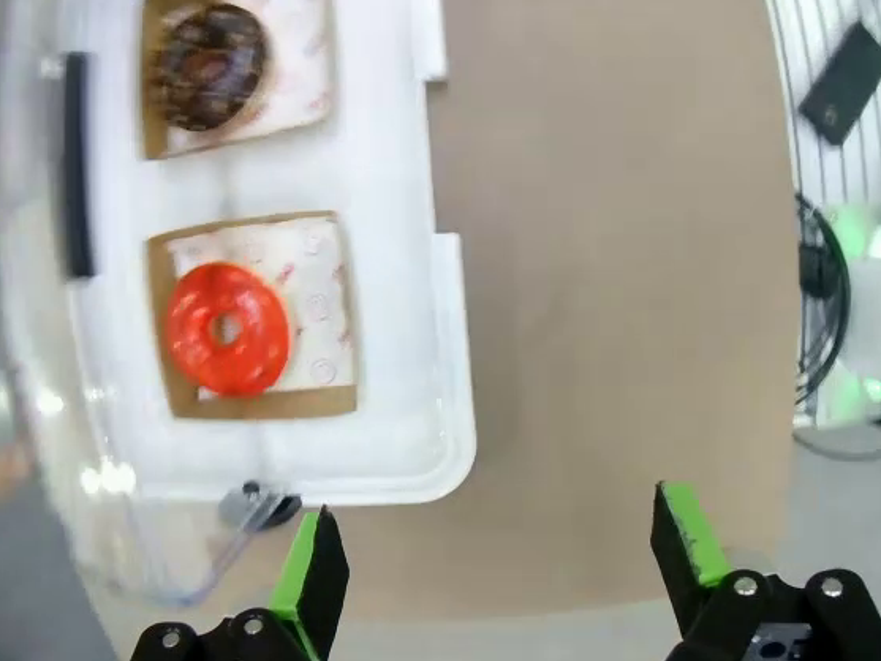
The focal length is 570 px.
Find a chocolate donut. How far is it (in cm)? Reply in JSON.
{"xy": [212, 59], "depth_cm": 32.7}
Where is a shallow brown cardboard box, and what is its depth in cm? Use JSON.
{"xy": [325, 402], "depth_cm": 38.5}
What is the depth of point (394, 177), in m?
0.36
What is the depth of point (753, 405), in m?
0.39
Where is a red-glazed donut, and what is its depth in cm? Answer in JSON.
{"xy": [247, 366], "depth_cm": 35.9}
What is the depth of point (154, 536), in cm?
44.3
